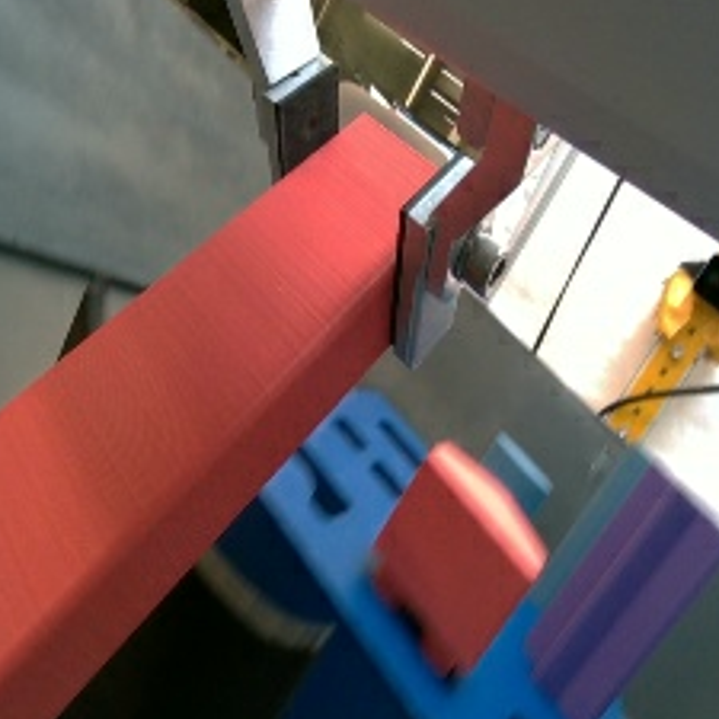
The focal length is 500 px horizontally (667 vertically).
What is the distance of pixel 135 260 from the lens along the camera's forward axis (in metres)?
0.372

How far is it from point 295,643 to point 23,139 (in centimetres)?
30.8

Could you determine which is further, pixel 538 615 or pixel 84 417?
pixel 538 615

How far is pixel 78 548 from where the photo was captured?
0.285 ft

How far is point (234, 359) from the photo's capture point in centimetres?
10.5

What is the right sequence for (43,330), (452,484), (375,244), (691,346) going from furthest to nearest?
(691,346)
(43,330)
(452,484)
(375,244)

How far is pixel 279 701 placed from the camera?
4.91 inches

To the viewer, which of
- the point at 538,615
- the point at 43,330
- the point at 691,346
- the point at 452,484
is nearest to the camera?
the point at 452,484

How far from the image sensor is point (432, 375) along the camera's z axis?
1.844ft

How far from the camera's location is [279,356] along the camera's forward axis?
10.6 cm

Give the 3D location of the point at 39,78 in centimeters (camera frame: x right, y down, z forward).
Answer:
(-21.0, -13.9, 31.7)

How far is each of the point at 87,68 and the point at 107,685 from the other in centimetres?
33.2

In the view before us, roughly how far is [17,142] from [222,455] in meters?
0.297

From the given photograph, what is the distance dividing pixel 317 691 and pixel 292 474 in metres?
0.072

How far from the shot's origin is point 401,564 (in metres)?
0.202

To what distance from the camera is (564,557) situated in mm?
324

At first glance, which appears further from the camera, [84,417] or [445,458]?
[445,458]

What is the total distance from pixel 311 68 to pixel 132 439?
0.282 ft

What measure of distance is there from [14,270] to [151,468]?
260 millimetres

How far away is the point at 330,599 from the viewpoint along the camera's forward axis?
189 millimetres

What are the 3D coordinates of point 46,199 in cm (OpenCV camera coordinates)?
(-20.2, -7.7, 31.1)

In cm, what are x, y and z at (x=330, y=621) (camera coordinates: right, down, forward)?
(-1.1, 7.5, 18.8)

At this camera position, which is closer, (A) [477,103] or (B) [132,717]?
(A) [477,103]
